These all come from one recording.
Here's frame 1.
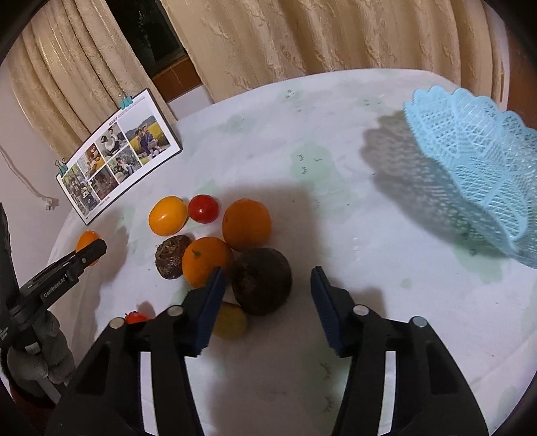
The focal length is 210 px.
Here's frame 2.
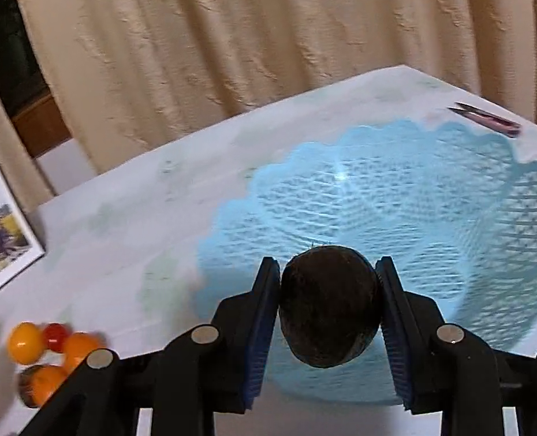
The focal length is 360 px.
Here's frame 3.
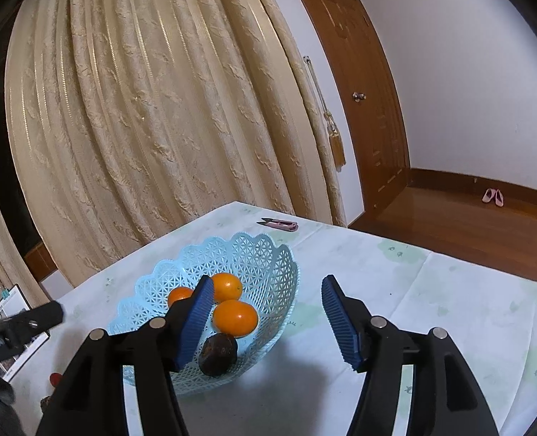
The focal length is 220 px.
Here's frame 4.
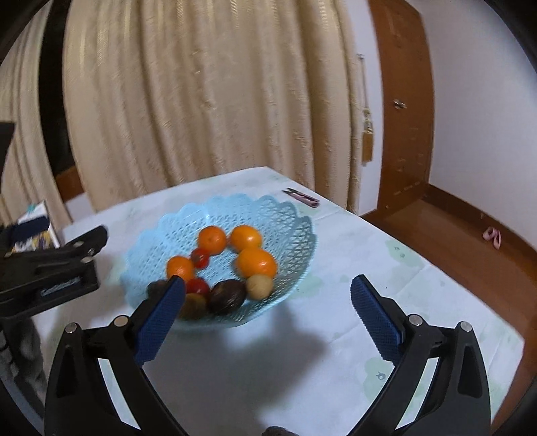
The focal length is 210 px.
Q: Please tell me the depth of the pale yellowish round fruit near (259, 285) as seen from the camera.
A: It's about 17.9 centimetres away.
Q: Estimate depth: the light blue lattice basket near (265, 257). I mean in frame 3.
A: 24.9 centimetres, roughly.
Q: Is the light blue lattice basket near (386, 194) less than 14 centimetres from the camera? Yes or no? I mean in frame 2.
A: no
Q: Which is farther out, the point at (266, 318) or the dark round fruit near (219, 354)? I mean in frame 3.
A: The point at (266, 318).
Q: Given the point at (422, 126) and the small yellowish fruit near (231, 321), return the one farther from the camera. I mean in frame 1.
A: The point at (422, 126), I'd say.
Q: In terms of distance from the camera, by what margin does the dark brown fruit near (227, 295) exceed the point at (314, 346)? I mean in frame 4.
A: 2.6 centimetres.
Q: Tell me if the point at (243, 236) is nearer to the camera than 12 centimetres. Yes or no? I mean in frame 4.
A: no
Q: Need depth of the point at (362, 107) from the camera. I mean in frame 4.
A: It's about 76.7 centimetres away.
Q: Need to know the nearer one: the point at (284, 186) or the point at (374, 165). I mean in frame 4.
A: The point at (284, 186) is nearer the lens.
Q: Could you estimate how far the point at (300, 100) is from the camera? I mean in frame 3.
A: Depth: 82.1 centimetres.
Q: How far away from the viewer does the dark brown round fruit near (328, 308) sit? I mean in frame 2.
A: The camera is 10.5 centimetres from the dark brown round fruit near (328, 308).
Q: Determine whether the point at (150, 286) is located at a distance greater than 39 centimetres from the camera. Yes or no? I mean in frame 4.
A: no
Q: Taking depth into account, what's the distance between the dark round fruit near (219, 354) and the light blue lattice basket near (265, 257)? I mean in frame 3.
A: Somewhere around 12.4 centimetres.
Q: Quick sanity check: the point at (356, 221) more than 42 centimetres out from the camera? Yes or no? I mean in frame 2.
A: no
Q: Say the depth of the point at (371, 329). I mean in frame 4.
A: Estimated at 7.8 centimetres.
